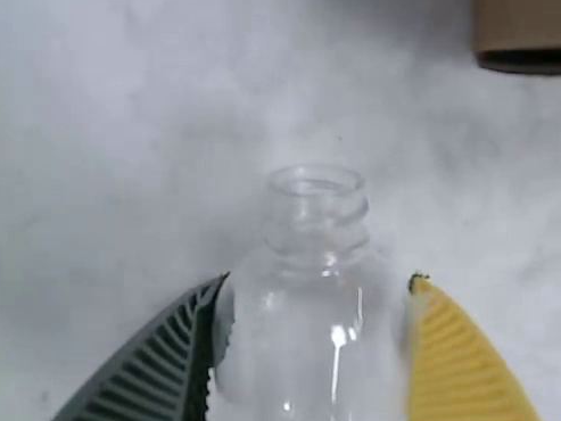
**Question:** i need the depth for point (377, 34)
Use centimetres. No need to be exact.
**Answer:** 13 cm

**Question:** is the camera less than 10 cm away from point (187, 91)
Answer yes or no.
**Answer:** no

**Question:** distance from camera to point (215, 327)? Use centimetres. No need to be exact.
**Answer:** 13 cm

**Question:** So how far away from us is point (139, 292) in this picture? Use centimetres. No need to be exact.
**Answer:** 15 cm

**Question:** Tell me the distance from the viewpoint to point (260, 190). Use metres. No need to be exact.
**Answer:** 0.14 m

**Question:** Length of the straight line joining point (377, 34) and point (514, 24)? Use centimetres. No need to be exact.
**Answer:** 4 cm

